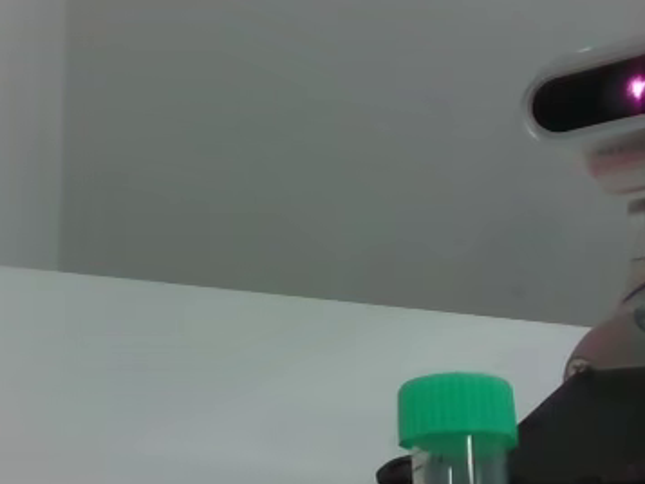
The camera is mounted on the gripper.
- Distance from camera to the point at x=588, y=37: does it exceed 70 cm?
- yes
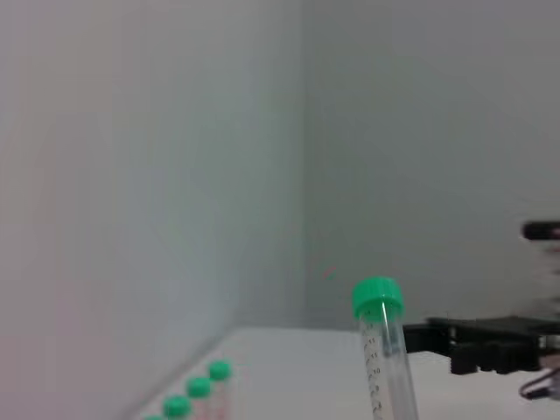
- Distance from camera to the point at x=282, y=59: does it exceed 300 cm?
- no
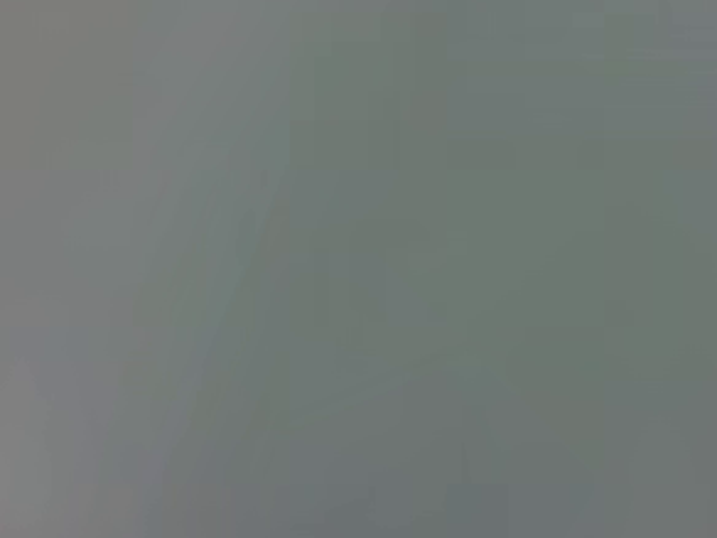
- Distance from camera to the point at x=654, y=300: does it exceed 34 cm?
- yes
